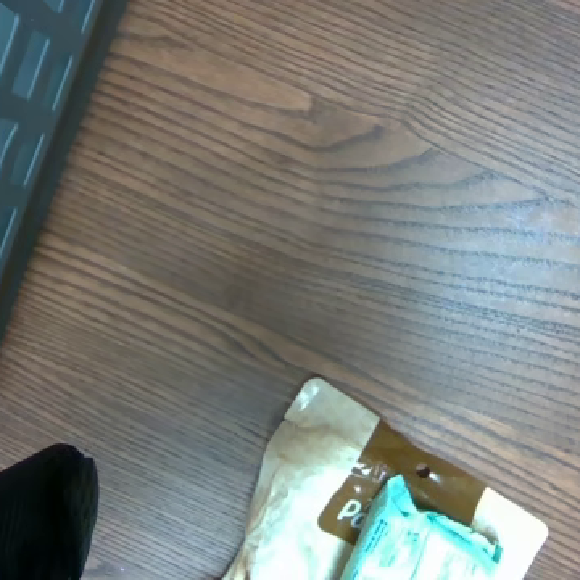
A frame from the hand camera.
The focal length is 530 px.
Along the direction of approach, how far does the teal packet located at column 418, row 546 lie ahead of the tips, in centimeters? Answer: Depth-wise, along the approach, the teal packet located at column 418, row 546 lies in front of the fingers by 9.9 centimeters.
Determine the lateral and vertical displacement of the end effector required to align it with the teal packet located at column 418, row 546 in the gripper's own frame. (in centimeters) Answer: Pointing the fingers straight at the teal packet located at column 418, row 546 calls for a shift of 3.7 centimeters right and 14.6 centimeters down.
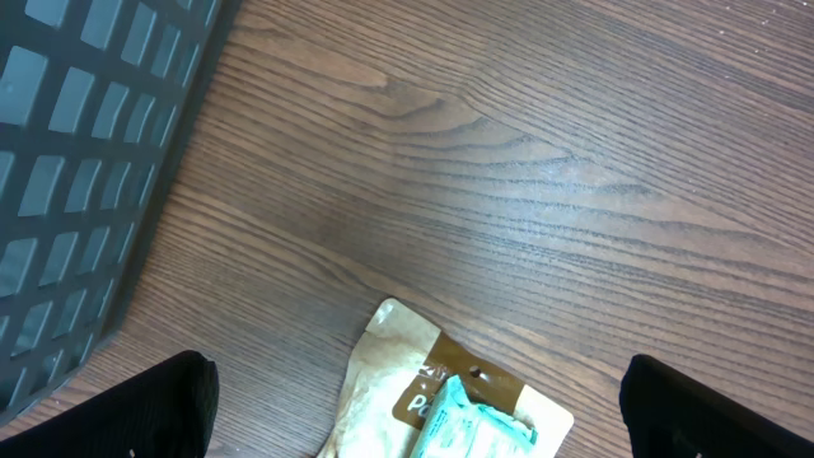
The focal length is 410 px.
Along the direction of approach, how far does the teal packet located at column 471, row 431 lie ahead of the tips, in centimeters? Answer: Depth-wise, along the approach, the teal packet located at column 471, row 431 lies in front of the fingers by 9.9 centimeters.
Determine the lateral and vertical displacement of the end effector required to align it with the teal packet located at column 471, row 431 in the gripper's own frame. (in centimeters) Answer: Pointing the fingers straight at the teal packet located at column 471, row 431 calls for a shift of 3.7 centimeters right and 14.6 centimeters down.
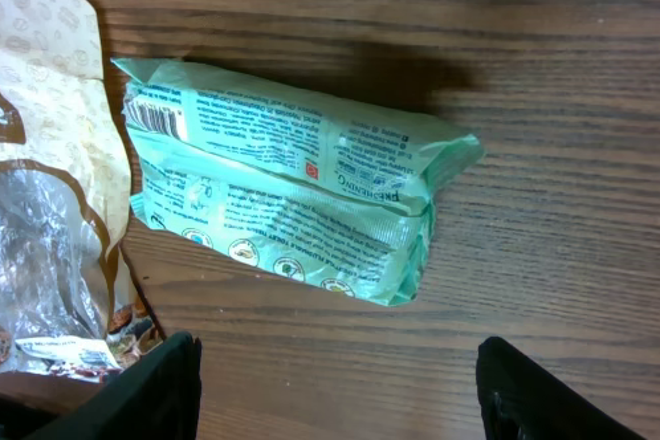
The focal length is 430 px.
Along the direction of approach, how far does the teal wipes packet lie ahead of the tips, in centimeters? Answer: Depth-wise, along the approach, the teal wipes packet lies in front of the fingers by 5.9 centimeters.
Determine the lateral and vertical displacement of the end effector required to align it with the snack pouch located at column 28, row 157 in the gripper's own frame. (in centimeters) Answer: Pointing the fingers straight at the snack pouch located at column 28, row 157 calls for a shift of 14.1 centimeters left and 1.1 centimeters up.
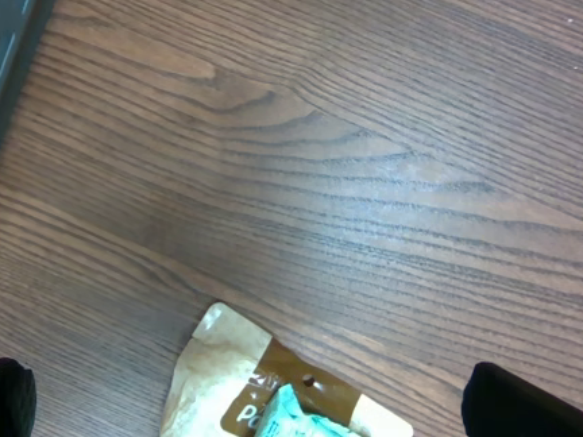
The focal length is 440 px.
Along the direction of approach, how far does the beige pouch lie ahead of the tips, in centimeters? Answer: Depth-wise, along the approach, the beige pouch lies in front of the fingers by 13.1 centimeters.
